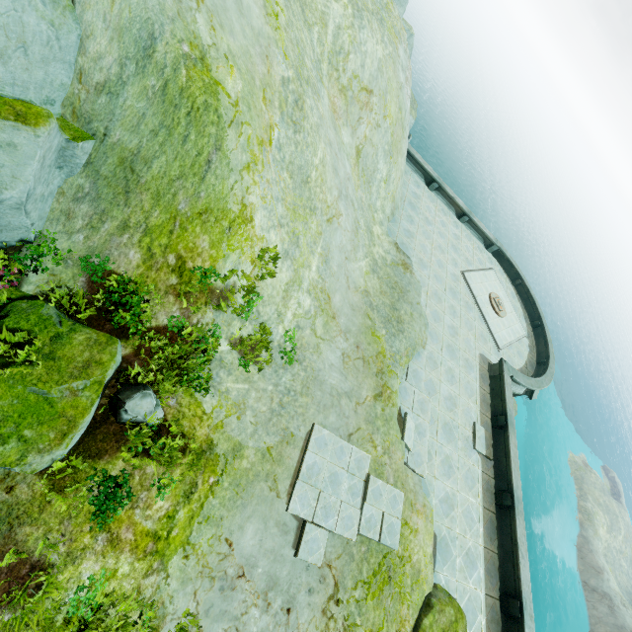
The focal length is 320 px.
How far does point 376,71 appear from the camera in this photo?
13.7 metres

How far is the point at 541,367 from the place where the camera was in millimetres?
22562

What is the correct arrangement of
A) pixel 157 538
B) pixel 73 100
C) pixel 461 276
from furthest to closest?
pixel 461 276 → pixel 157 538 → pixel 73 100

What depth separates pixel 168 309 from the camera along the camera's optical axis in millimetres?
7629

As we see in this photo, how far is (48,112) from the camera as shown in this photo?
4.74 meters

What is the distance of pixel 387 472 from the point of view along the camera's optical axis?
1060 centimetres

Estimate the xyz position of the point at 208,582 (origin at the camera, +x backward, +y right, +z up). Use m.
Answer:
(-6.78, -2.30, -5.71)

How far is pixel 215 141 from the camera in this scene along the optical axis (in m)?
6.29

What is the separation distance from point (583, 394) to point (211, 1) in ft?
330

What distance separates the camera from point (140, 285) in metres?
7.16

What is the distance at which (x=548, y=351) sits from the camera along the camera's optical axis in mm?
23234

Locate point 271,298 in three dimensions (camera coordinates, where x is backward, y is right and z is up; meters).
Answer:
(-9.45, -1.34, 0.52)

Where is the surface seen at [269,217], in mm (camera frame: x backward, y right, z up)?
(-8422, -1250, 2619)

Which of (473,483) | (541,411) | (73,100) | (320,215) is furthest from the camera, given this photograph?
(541,411)

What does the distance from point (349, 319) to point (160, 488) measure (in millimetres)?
8128

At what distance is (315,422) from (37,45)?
31.7 ft

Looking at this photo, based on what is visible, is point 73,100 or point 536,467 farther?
point 536,467

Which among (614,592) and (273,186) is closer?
(273,186)

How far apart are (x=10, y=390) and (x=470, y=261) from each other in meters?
24.8

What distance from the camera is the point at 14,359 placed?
5.18m

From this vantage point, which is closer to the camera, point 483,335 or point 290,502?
point 290,502

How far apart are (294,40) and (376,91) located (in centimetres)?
665

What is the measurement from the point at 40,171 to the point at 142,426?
15.4 ft
